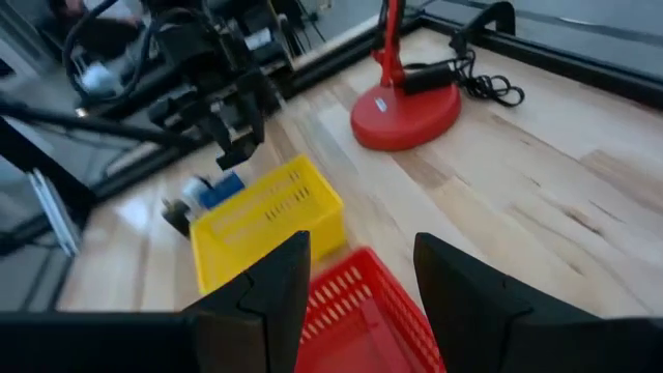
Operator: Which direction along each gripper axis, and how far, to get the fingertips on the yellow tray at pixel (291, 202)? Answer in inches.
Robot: left 2.3in; down 4.1in; forward 11.1in
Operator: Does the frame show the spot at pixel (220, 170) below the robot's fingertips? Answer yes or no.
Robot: no
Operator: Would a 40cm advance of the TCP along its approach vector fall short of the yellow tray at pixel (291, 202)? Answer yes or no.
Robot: no
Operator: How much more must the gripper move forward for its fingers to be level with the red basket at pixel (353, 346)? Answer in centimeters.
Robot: 11.5cm
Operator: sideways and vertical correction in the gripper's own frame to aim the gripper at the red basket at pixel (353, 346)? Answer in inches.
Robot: right 0.3in; down 6.3in
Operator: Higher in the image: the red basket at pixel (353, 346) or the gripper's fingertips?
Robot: the gripper's fingertips
